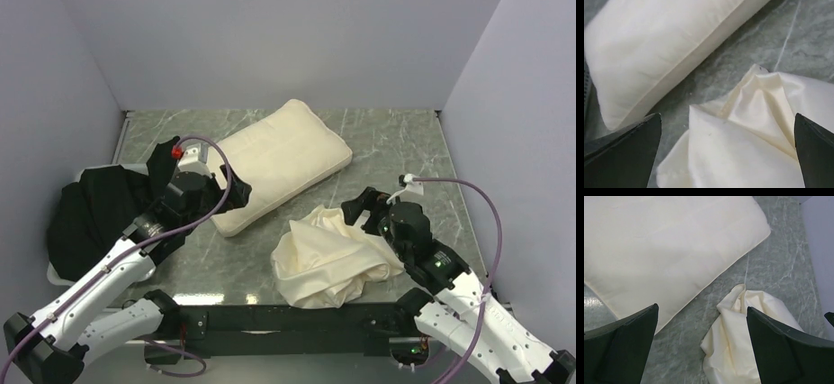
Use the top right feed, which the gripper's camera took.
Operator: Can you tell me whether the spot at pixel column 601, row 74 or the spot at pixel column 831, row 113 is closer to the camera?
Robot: The spot at pixel column 831, row 113.
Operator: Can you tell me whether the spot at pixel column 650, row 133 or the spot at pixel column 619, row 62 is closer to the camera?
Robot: The spot at pixel column 650, row 133.
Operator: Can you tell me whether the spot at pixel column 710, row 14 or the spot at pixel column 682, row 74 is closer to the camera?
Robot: The spot at pixel column 710, row 14.
